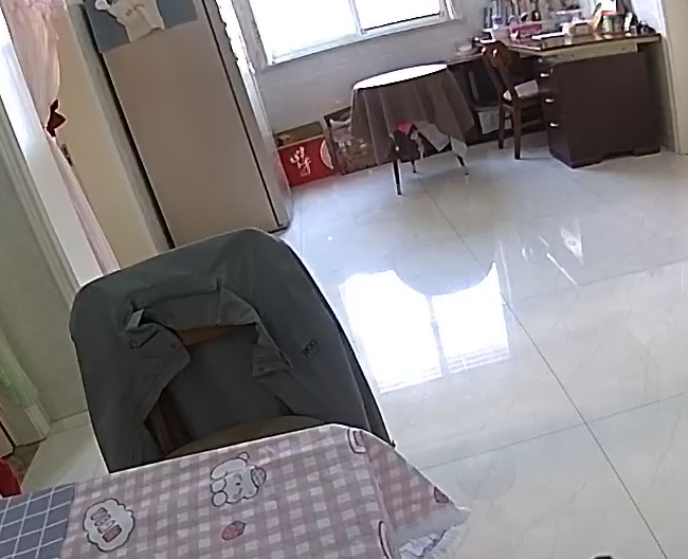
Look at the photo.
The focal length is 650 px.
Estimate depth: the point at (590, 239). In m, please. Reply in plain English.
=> Roughly 2.71 m from the viewpoint.
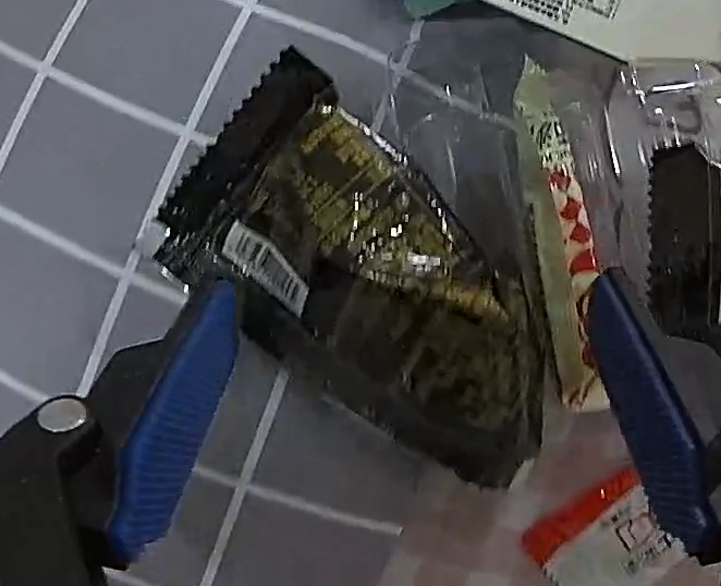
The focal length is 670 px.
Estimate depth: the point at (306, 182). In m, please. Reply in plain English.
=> Roughly 0.12 m from the viewpoint.
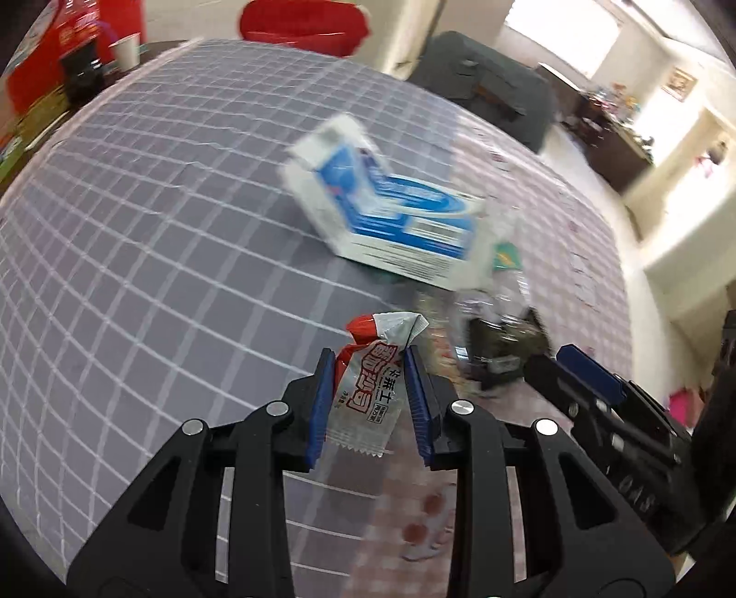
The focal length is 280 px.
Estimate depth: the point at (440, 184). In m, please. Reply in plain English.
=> Roughly 0.29 m from the viewpoint.
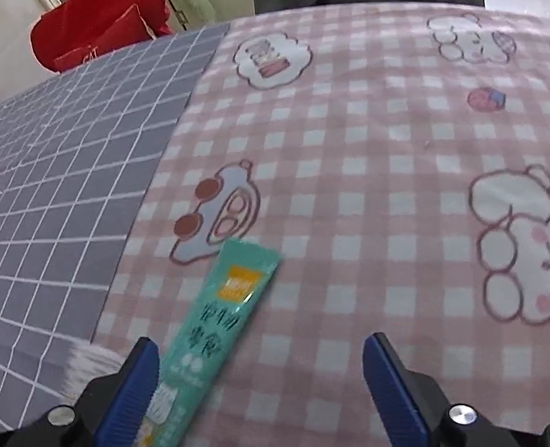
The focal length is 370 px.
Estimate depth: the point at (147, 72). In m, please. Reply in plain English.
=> Roughly 0.34 m from the viewpoint.
